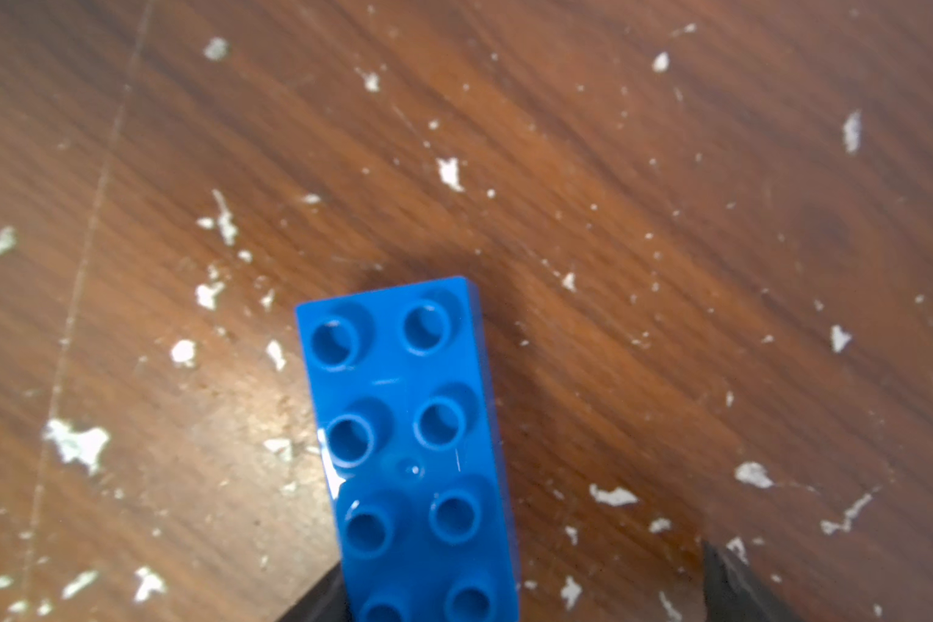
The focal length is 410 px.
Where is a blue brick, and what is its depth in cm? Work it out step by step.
Location: (395, 347)
Opposite edges: (327, 479), (500, 448)
Size in pixels = √((500 − 327)² + (479 − 448)²) = 176 px
Actual size ≈ 3.3 cm
Distance = focal length × actual size ÷ size in pixels = 410 × 3.3 ÷ 176 = 7.7 cm
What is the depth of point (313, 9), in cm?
9.0
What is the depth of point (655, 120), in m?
0.09
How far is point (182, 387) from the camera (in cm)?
9.4
